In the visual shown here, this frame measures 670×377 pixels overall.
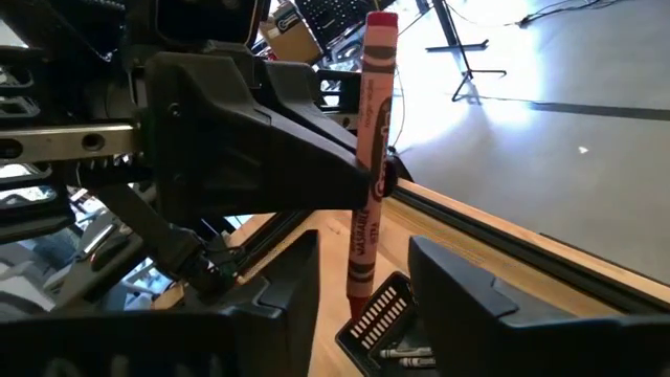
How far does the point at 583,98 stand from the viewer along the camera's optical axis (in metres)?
1.803

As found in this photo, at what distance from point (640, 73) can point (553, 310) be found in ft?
7.564

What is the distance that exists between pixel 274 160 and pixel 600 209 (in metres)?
1.588

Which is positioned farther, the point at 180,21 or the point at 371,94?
the point at 180,21

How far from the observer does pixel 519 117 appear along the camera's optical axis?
196.1 cm

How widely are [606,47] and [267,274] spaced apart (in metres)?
2.656

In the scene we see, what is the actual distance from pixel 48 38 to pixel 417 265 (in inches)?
7.34

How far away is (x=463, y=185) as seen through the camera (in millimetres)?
1805

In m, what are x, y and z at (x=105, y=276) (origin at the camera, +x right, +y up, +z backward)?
(-0.665, -0.247, -0.944)

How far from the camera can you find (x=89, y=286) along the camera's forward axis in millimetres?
932

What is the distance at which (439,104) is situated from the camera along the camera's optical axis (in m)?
2.571

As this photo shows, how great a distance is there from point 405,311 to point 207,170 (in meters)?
0.373

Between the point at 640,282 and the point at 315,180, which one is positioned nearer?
the point at 315,180

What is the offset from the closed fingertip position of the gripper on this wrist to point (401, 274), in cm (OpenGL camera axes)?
(6.2, -8.6, -30.5)

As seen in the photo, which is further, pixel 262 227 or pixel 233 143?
pixel 262 227

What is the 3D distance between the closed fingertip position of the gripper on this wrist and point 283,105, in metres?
0.062

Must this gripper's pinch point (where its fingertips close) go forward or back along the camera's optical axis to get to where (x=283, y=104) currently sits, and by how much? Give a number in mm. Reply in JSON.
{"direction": "forward", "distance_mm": 19}

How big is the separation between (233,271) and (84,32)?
0.579 m

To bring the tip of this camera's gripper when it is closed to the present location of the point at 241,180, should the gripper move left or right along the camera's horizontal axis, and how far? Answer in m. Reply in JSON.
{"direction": "left", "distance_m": 0.044}

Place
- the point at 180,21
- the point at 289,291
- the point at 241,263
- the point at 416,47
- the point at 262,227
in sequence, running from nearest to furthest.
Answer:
the point at 289,291 < the point at 180,21 < the point at 241,263 < the point at 262,227 < the point at 416,47

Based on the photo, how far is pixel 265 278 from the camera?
73 mm

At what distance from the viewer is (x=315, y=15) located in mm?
2131

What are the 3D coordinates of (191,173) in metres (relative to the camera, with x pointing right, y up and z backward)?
(-0.052, 0.005, -0.117)

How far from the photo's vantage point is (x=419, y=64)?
3.327 metres

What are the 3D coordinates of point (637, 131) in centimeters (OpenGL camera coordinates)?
(130.2, 25.4, -148.3)

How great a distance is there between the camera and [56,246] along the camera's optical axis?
255.5 centimetres

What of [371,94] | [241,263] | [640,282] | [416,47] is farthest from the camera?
[416,47]
